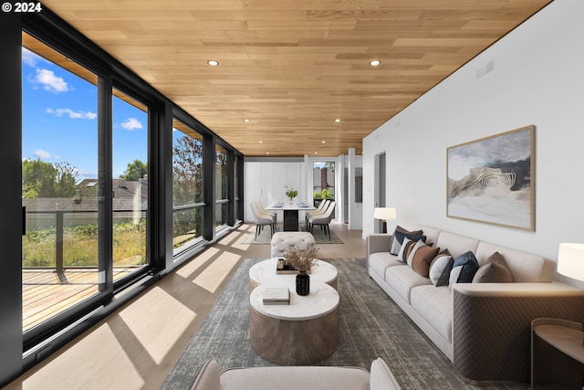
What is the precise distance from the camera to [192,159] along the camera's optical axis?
19.4 feet

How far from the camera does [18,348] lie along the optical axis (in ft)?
6.46

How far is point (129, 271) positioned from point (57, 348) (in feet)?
4.63

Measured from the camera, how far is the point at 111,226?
3.10m

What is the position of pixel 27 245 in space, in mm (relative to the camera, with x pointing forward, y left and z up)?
(2172, 2165, -411)

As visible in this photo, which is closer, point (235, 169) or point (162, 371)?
point (162, 371)

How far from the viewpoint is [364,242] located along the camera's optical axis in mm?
6930

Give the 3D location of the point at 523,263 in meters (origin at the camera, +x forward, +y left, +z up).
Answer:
(2.20, -1.92, -0.57)

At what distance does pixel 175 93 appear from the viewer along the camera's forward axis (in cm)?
405

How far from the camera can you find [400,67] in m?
3.15

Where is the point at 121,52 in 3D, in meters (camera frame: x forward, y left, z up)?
(2.83, 1.82, 1.52)

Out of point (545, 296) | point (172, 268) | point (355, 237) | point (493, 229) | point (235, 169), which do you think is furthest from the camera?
point (235, 169)

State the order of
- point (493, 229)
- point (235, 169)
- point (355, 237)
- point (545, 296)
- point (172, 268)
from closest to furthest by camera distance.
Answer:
point (545, 296), point (493, 229), point (172, 268), point (355, 237), point (235, 169)

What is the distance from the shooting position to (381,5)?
209 cm

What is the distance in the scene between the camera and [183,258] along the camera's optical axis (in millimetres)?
5043

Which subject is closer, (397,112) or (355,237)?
(397,112)

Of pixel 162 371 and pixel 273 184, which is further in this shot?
pixel 273 184

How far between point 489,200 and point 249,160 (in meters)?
9.31

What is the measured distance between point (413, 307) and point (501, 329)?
84cm

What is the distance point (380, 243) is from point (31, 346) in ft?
13.3

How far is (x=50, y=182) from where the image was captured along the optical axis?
2.40m

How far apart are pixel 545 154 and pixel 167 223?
4725 millimetres

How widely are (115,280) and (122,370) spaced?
1.62 metres
